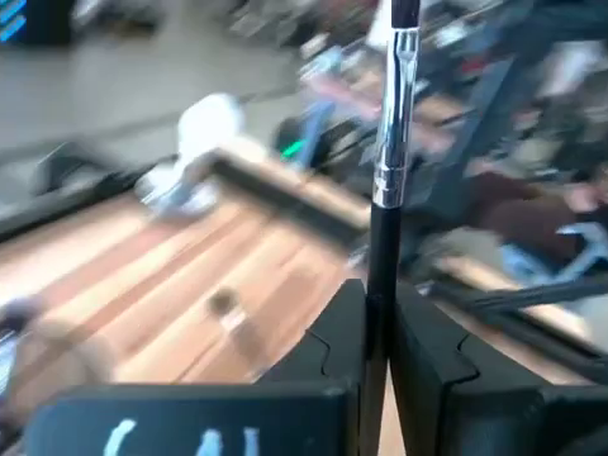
- hey which is further back, the point at x=321, y=42 or the point at x=17, y=261
- The point at x=321, y=42.
- farther from camera: the point at x=105, y=126 than the point at x=214, y=348? (yes/no)
- Yes.
- Please determine how far apart the point at x=321, y=42 and the point at x=326, y=345 are.
- 5.263 m.
- Please report the distance between the lens and the point at x=506, y=52.
- 0.450 m.
- Depth to the point at x=326, y=345, please.
- 0.069 m.
- Can you tell how far the point at x=526, y=84 is from the camera?
- 0.455 m.
- need distance the point at x=17, y=261 to the point at x=214, y=348
- 0.210 m.
